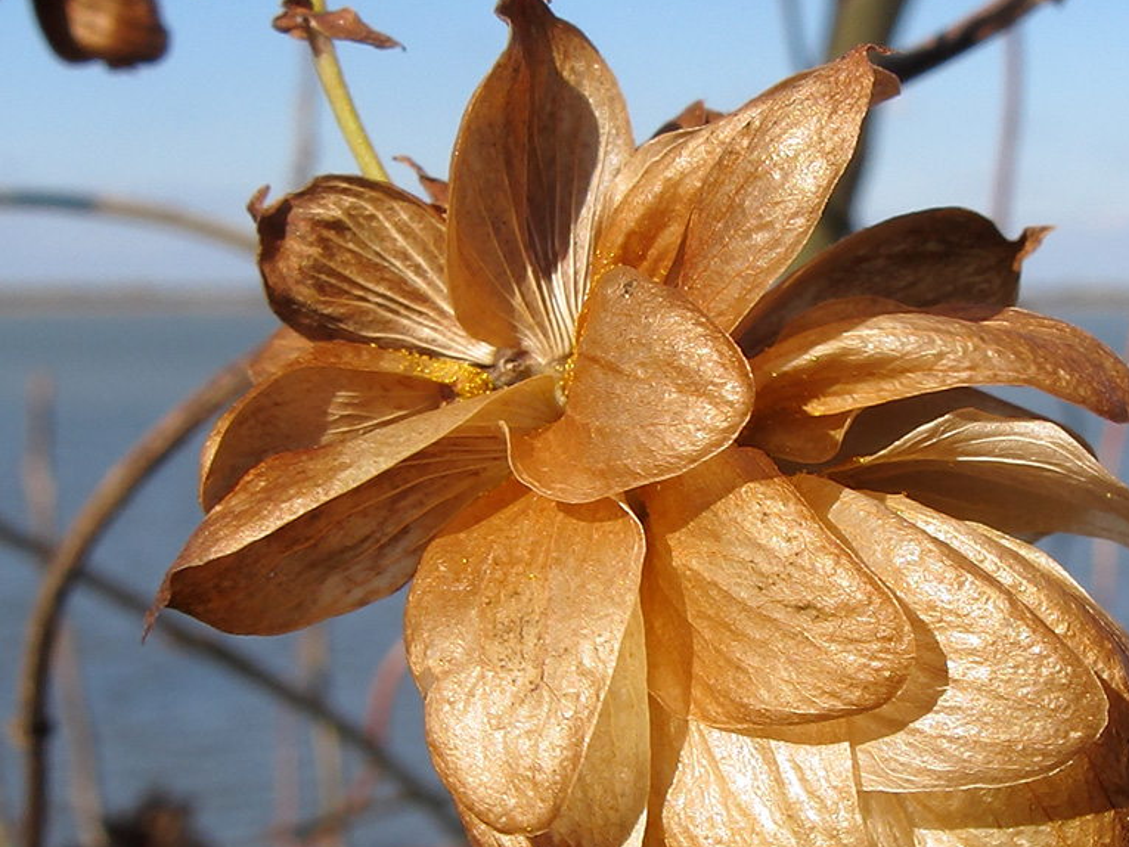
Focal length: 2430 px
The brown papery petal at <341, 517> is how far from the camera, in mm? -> around 84 millimeters
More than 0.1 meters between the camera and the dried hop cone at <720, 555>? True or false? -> false
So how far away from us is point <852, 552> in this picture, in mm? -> around 80 millimeters
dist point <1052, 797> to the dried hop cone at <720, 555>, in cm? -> around 1.4 centimeters
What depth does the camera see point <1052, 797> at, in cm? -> around 8.0 centimeters
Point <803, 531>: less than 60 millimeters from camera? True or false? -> false
